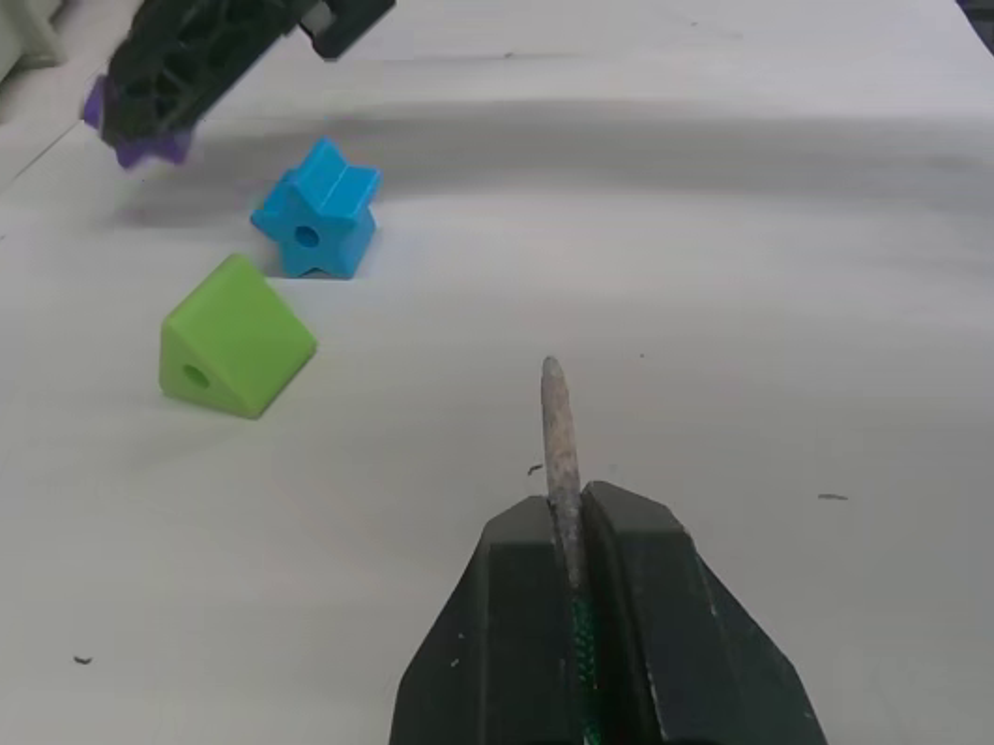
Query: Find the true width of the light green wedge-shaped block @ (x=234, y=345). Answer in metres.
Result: Approx. 0.036 m.
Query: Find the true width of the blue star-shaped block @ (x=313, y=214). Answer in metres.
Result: Approx. 0.032 m.
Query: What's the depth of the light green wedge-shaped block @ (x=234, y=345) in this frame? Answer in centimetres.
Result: Approx. 18.4 cm.
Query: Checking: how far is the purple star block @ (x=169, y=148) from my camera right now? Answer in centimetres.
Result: Approx. 23.6 cm.
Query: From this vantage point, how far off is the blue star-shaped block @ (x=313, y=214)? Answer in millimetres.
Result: Approx. 211 mm.
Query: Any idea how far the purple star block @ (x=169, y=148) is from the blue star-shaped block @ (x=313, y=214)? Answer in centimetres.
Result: Approx. 6.5 cm.
